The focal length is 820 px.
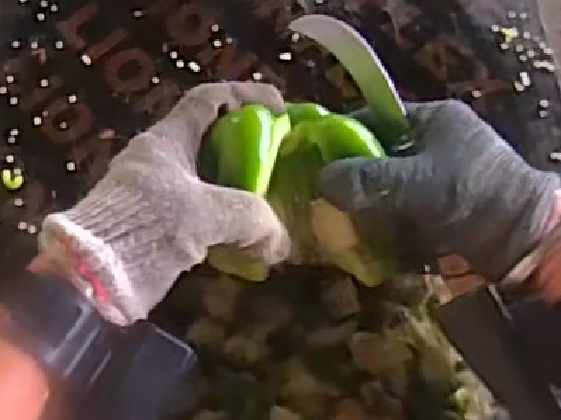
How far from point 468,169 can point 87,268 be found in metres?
0.193

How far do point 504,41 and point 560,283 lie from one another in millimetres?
265

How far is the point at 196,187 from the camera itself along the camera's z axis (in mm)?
399

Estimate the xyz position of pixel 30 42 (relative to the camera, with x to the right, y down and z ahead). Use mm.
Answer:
(-184, -123, 574)

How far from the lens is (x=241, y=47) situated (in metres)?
0.597

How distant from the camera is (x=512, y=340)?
0.409 m

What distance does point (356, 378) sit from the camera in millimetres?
667

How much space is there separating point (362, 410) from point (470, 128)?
0.942 ft

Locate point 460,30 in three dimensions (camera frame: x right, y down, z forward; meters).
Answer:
(0.131, -0.134, 0.624)

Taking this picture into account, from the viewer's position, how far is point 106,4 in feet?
1.947

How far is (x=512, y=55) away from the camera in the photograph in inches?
24.43

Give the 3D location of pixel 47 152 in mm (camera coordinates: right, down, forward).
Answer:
(-161, -39, 550)

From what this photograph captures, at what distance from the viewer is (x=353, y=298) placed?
710mm

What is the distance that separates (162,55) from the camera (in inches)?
22.98

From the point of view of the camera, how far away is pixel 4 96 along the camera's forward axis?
22.02 inches
